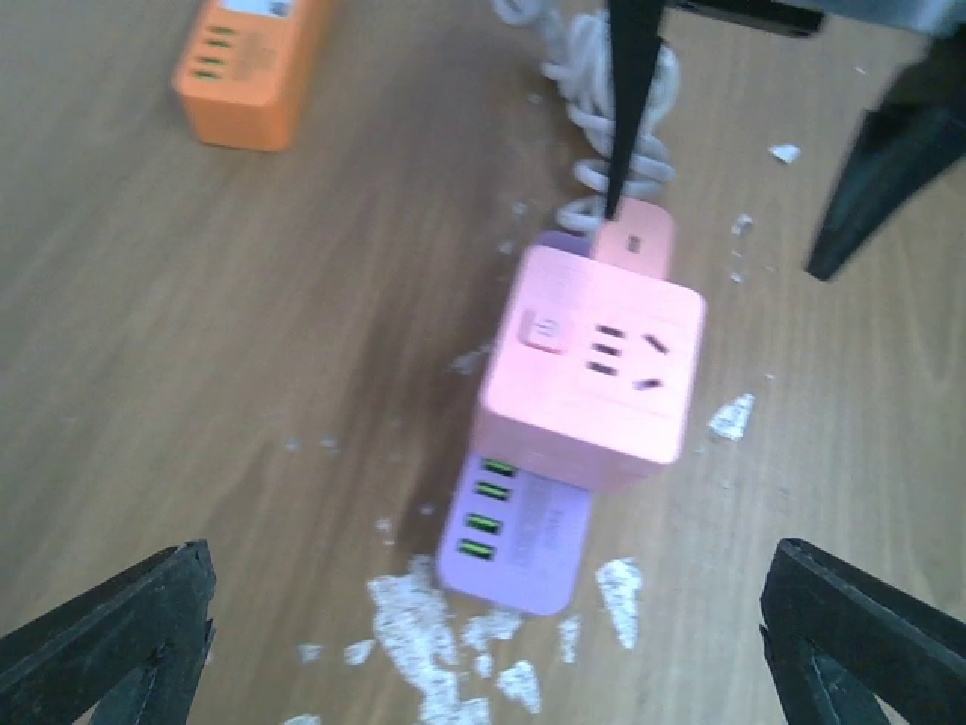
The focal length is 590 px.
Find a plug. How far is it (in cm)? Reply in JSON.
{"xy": [515, 529], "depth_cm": 21.4}
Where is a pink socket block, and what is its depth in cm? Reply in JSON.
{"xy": [584, 393], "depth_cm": 17.2}
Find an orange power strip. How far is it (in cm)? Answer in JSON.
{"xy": [246, 64], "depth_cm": 28.7}
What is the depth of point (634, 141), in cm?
18.9
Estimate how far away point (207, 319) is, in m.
0.266
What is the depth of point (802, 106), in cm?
36.0
